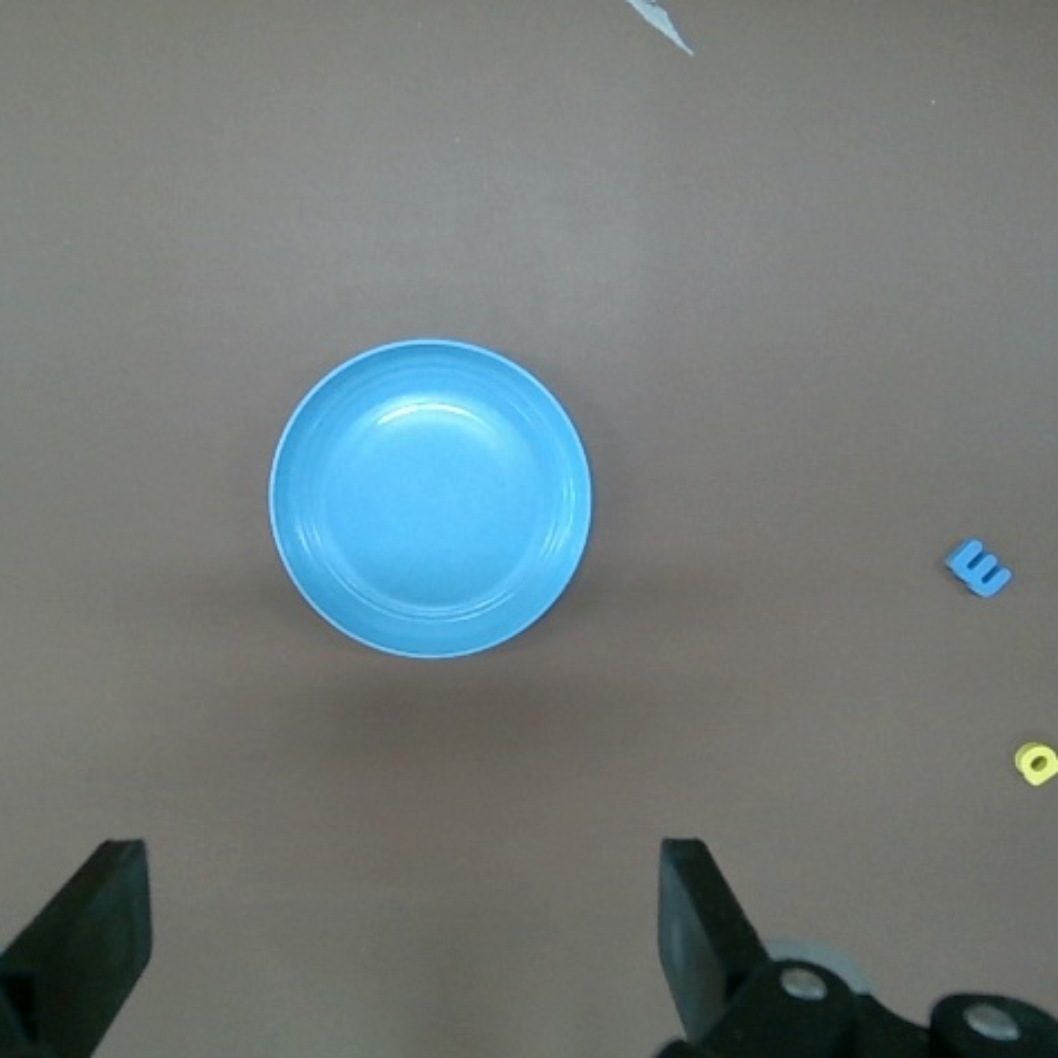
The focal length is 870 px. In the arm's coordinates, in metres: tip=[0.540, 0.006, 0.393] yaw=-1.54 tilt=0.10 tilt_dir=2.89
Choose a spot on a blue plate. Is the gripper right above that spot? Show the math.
Blue plate: pixel (432, 499)
Spot straight below the gripper: (462, 514)
Offset right in the picture ≈ -0.019 m
Offset up in the picture ≈ 0.010 m
Picture right, in the arm's axes = (cos(yaw), sin(yaw)) = (cos(-1.54), sin(-1.54)) = (0.031, -1.000)
Picture up, in the arm's axes = (-sin(yaw), cos(yaw)) = (1.000, 0.031)
Move = offset right × picture right + offset up × picture up = -0.019 × (0.031, -1.000) + 0.010 × (1.000, 0.031) = (0.009, 0.019) m
Goal = tip + move = (0.540, 0.006) + (0.009, 0.019) = (0.549, 0.025) m
Distance to move = √(0.009² + 0.019²) = 0.021 m
Lined up (within 0.02 m)? 0.021 ≥ 0.02, so no
